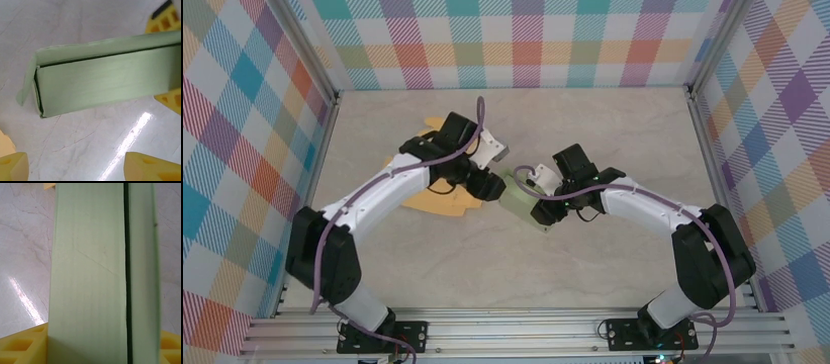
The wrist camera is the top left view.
Measured at the fingertips, my distance to the box @ (115, 75) is 8 cm.
